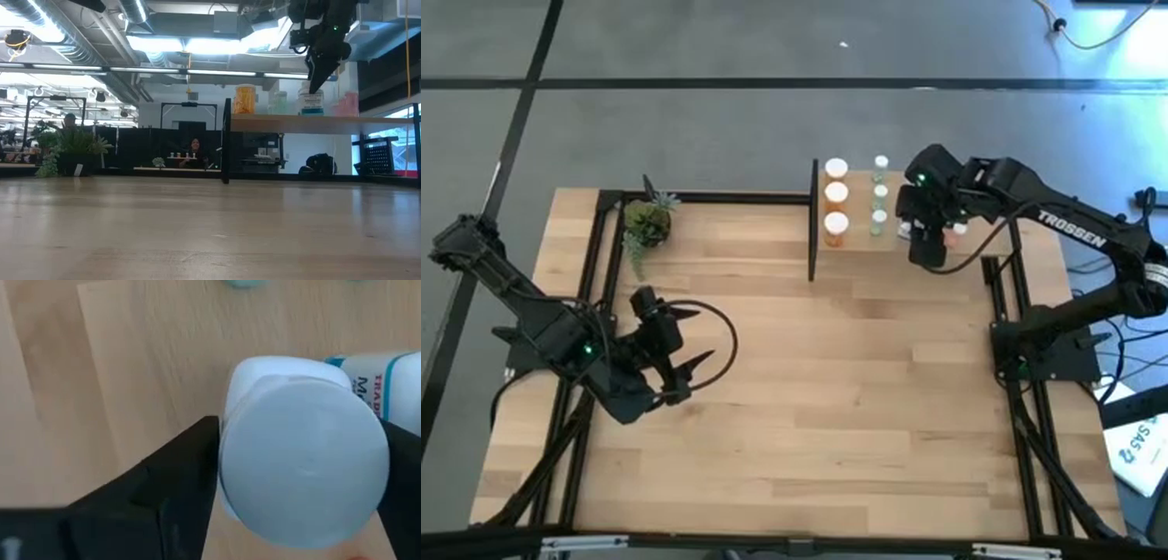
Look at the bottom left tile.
[request] What about the white bottle at [303, 473], within 4.9 cm of the jaw tips? Return a boolean.
[reply] true
